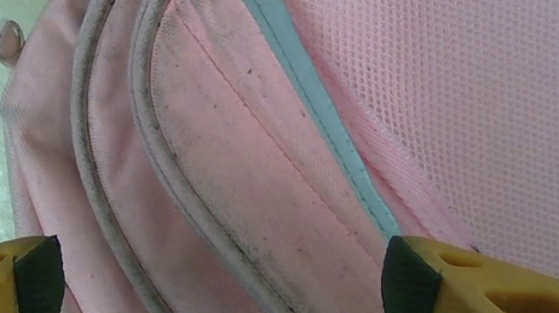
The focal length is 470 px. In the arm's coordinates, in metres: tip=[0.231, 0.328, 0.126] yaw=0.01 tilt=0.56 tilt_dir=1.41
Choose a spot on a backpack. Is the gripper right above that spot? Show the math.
Backpack: pixel (197, 161)
Where the gripper would land: (214, 232)
Error right in the image ≈ -0.005 m
Error up in the image ≈ 0.019 m
Image right, in the arm's axes = (cos(yaw), sin(yaw)) = (cos(0.01), sin(0.01)) = (1.000, 0.010)
Image up, in the arm's axes = (-sin(yaw), cos(yaw)) = (-0.010, 1.000)
Move = error right × image right + error up × image up = -0.005 × (1.000, 0.010) + 0.019 × (-0.010, 1.000) = (-0.005, 0.019) m
Goal = tip + move = (0.231, 0.328) + (-0.005, 0.019) = (0.226, 0.347) m
Length of the move = √((-0.005)² + 0.019²) = 0.01965 m
Lined up (within 0.02 m)? 0.01965 < 0.02, so yes
